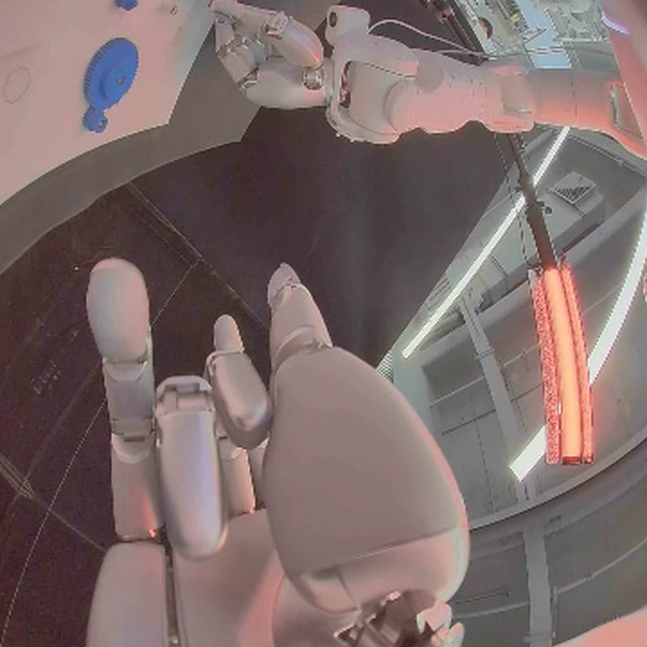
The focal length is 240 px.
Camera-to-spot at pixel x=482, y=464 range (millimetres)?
2072 mm.
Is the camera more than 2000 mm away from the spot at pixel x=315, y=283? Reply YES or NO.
NO.
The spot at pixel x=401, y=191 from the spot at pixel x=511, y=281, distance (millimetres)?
2738 mm.
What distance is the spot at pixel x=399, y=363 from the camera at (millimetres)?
2650 mm.
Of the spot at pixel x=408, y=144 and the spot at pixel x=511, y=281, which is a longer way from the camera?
The spot at pixel x=511, y=281.
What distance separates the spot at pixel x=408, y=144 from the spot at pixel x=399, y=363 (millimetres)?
2010 mm.
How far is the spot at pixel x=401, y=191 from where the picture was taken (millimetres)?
1052 mm.
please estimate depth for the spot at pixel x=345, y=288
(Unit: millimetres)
1177 mm.
